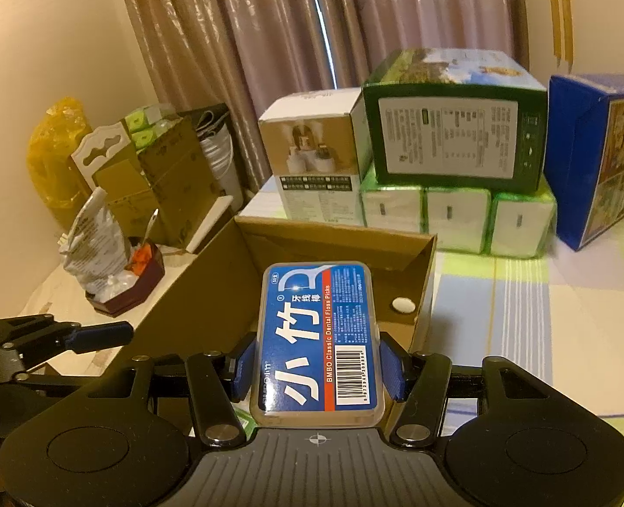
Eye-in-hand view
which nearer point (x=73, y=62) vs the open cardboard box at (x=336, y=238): The open cardboard box at (x=336, y=238)
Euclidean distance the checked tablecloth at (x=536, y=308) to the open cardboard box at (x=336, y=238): 253 millimetres
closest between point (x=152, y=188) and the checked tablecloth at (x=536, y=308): The checked tablecloth at (x=536, y=308)
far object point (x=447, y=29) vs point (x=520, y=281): Point (x=447, y=29)
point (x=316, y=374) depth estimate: 114 millimetres
